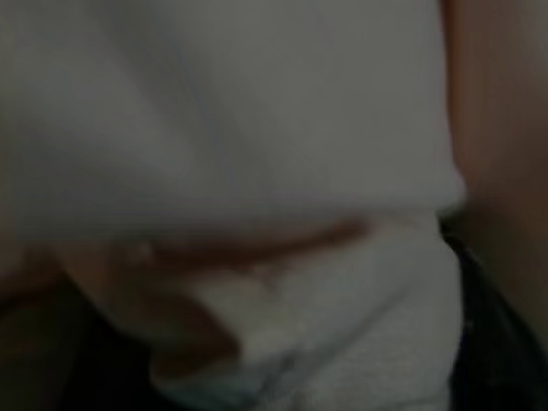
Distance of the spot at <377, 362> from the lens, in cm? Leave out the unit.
6.3

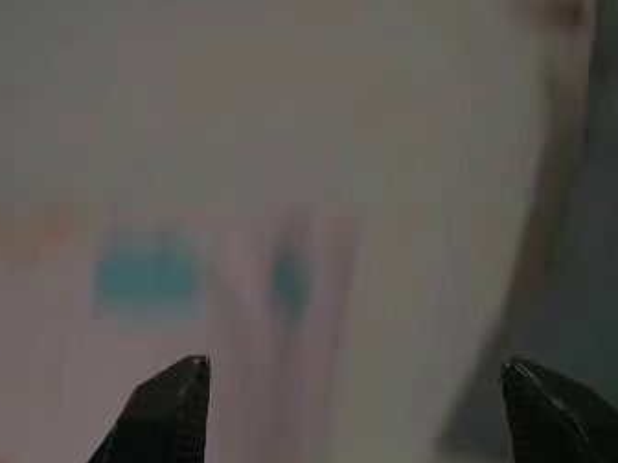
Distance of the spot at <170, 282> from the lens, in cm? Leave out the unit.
37.3

